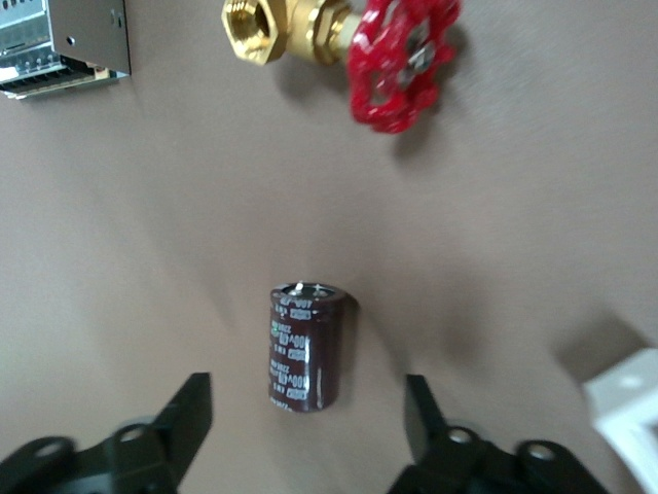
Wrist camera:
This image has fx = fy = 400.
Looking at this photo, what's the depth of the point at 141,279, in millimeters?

About 221 mm.

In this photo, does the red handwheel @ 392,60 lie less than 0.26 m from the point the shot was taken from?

Yes.

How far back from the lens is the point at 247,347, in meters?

About 0.198 m.

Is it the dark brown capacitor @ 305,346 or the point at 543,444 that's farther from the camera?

The dark brown capacitor @ 305,346.

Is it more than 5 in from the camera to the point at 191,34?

Yes.

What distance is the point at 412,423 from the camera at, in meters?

About 0.138 m.

